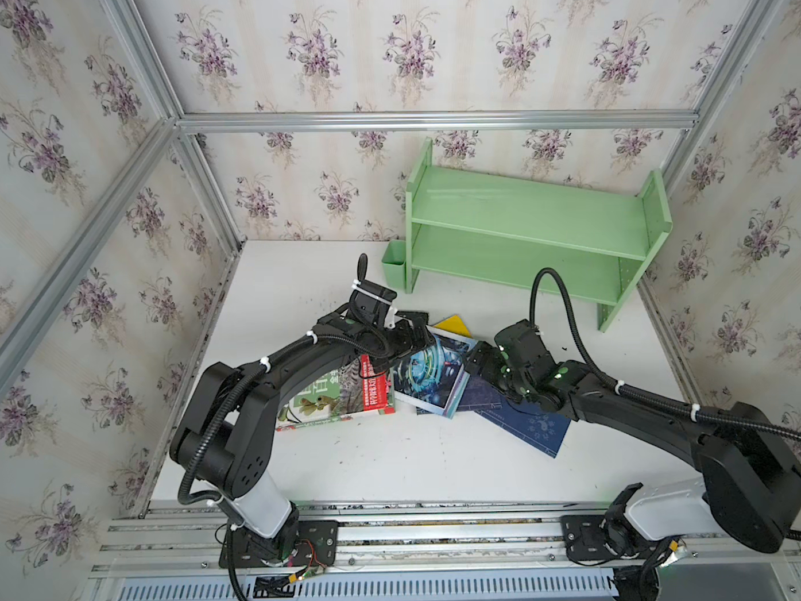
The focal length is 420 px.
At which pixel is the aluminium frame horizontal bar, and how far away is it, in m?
(353, 121), 1.018 m
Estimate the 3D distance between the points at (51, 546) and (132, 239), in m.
0.536
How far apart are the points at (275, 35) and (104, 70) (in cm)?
32.7
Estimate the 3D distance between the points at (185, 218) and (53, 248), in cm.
38.8
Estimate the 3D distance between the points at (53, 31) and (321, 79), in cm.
46.7
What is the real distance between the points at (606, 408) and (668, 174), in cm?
80.0
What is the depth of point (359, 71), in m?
0.960
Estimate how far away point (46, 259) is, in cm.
65.1
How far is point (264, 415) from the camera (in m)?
0.450
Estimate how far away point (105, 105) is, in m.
0.773
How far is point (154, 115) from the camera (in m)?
0.913
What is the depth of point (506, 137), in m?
1.074
